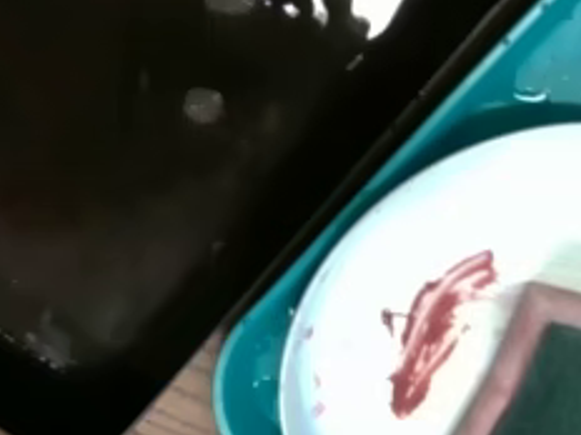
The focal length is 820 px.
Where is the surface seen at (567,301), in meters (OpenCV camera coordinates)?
(0.094, 0.029, 0.278)

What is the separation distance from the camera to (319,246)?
0.870ft

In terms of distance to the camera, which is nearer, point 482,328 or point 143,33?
point 143,33

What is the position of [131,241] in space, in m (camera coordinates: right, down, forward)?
(-0.054, 0.008, 0.273)

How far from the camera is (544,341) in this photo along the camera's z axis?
0.261m

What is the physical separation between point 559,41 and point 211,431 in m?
0.184

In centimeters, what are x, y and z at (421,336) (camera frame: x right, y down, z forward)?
(4.7, 4.3, 29.1)

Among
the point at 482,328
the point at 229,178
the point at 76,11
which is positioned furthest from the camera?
the point at 482,328

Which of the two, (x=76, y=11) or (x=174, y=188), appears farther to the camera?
(x=174, y=188)

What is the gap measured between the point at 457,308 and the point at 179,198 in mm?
105

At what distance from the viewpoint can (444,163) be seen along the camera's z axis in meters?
0.253

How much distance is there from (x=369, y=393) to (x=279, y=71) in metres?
0.123

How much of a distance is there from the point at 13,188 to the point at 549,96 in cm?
17.5

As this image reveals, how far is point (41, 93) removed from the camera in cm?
25.4

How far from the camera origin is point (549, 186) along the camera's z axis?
0.897ft

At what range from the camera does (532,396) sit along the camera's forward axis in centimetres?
26.7

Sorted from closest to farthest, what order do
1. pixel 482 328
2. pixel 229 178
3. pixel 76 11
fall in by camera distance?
pixel 76 11
pixel 229 178
pixel 482 328

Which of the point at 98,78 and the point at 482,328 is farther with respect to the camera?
the point at 482,328

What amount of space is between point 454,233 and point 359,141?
1.84 inches

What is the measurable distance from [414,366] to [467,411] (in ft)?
0.095

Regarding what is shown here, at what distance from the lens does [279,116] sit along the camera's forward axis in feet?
0.857

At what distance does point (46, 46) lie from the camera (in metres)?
0.250

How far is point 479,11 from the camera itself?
0.253 metres
